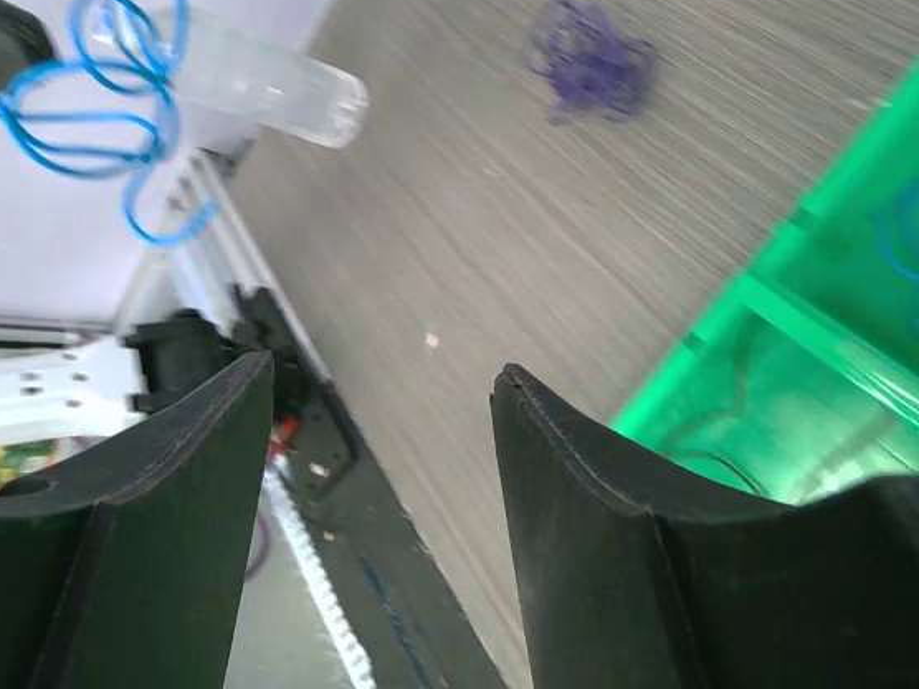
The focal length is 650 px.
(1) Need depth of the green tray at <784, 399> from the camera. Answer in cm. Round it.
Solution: 31cm
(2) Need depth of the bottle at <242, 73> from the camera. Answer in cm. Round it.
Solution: 47cm
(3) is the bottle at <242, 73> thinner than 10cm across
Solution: yes
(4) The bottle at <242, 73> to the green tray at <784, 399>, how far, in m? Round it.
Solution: 0.40m
